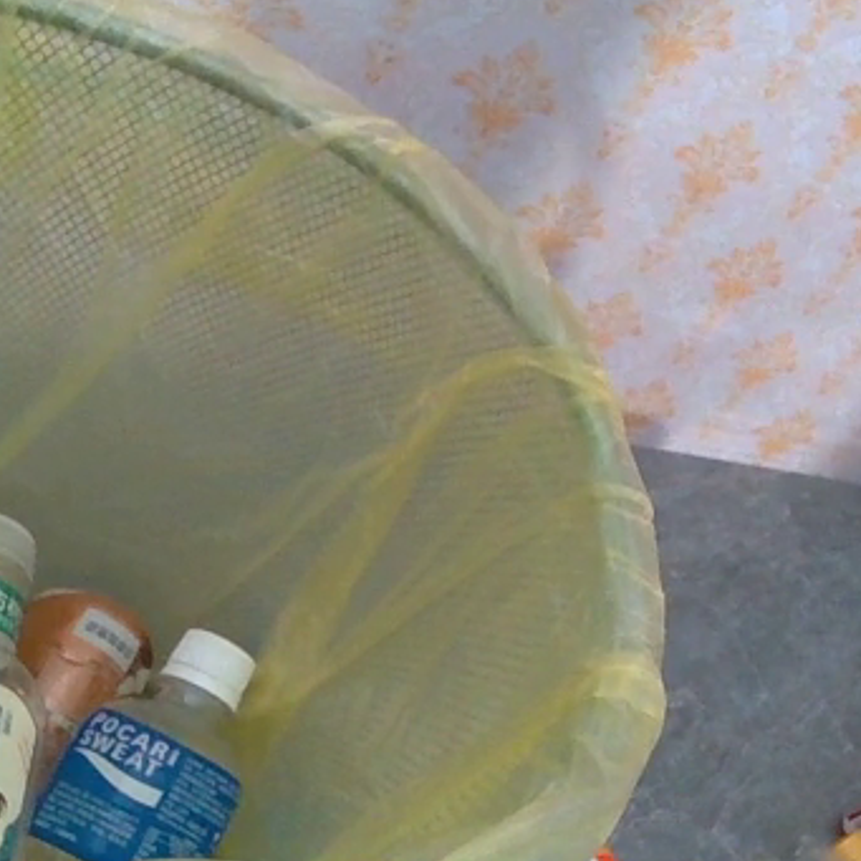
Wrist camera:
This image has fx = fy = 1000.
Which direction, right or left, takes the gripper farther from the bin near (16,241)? right
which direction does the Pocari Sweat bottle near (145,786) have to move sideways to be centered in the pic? right
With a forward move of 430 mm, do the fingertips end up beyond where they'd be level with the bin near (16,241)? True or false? True
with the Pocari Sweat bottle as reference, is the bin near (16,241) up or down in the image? up
